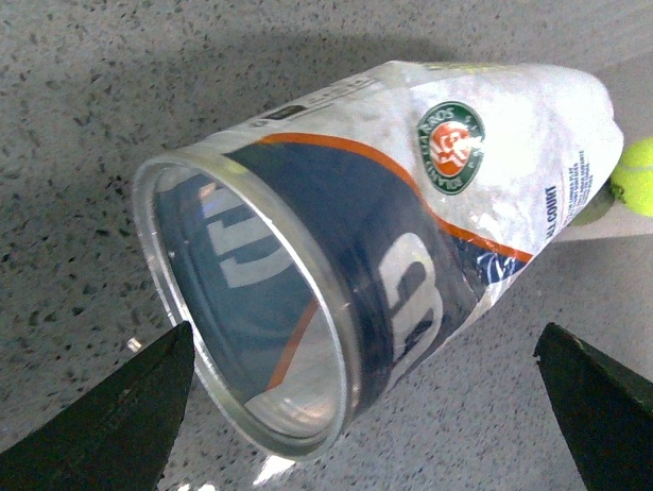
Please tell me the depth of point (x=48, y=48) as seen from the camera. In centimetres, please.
11.7 cm.
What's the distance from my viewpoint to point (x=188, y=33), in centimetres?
14.5 cm.
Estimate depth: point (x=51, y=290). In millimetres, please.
111 mm.
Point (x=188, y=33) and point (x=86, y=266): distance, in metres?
0.086 m.
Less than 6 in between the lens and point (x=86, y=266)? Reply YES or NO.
YES.
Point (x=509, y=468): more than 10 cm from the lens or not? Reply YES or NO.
YES.
